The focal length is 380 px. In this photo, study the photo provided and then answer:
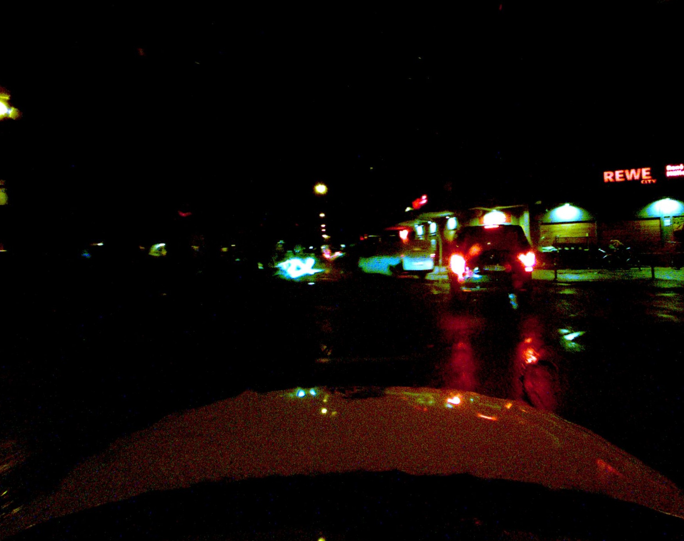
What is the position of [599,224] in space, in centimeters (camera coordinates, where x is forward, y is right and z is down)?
(1877, 1320, -231)

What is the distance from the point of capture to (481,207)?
833 inches

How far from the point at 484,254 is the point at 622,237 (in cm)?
1315

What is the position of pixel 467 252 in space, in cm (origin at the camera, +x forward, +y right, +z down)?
(896, 304, -44)

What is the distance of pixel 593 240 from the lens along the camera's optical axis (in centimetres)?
1895

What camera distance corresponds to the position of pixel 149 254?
29.6 metres

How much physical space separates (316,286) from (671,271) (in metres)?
14.7

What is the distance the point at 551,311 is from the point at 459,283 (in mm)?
2001

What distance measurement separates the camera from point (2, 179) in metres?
26.5

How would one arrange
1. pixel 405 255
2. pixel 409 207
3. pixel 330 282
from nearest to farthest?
pixel 330 282 → pixel 405 255 → pixel 409 207

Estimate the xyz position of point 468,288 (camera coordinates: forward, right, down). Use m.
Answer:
(8.88, 3.01, 0.40)

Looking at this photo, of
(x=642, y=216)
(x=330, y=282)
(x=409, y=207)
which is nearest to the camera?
(x=330, y=282)

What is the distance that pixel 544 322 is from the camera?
7.12 m

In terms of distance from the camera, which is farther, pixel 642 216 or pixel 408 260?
pixel 642 216

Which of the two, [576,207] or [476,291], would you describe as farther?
[576,207]

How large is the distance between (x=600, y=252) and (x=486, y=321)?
14.2 meters

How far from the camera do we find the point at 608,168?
18589 mm

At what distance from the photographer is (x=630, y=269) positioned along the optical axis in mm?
17273

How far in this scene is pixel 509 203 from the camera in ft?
67.4

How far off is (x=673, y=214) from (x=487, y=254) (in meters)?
15.5

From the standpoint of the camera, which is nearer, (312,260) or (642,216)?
(642,216)

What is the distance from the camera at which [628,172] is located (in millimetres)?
16536

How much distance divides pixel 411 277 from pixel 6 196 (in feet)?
108
